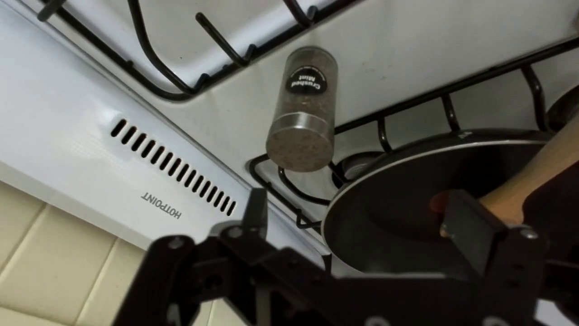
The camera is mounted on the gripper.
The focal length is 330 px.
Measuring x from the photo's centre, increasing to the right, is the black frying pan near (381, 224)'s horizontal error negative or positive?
Positive.
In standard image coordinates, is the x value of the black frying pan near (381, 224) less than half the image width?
No.
